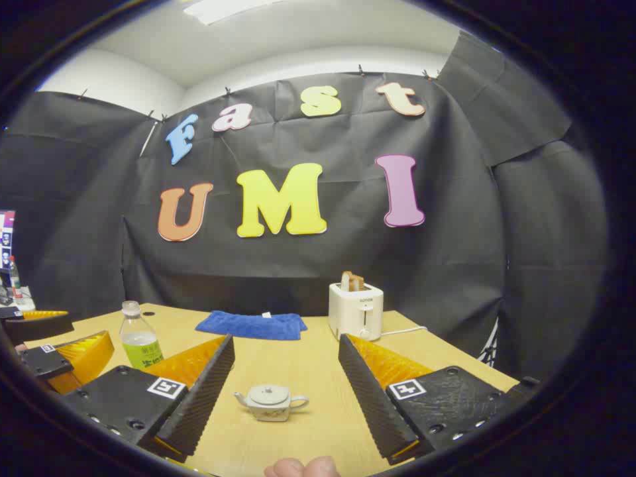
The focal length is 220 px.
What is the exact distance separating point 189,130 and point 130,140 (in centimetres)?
47.1

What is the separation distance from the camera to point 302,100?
0.878m

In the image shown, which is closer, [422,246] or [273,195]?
[422,246]

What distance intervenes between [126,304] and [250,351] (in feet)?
1.192

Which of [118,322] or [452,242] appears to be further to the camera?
[452,242]

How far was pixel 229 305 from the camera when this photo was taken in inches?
30.23

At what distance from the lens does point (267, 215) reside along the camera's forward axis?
80.1cm

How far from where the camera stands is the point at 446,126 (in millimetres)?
720

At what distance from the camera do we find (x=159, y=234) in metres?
0.823

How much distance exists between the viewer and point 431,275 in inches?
27.60

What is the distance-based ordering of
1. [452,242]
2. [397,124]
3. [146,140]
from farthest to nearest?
[146,140] → [397,124] → [452,242]

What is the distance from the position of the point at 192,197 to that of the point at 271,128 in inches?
20.88

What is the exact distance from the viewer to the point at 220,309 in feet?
2.523

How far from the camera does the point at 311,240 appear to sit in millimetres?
772

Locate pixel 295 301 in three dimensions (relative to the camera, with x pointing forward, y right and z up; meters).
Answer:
(0.759, -0.079, -0.266)

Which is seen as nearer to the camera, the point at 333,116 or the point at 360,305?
the point at 360,305

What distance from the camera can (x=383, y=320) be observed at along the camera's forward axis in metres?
0.680

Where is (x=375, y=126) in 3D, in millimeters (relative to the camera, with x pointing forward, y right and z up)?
(795, 273, 555)

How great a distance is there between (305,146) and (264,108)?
0.398 meters

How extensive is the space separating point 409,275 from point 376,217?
0.270 m

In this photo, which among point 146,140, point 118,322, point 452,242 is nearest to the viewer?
point 118,322

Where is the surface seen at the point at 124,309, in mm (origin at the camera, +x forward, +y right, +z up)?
(188, -268, -115)

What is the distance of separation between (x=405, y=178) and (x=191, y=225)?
0.910 m
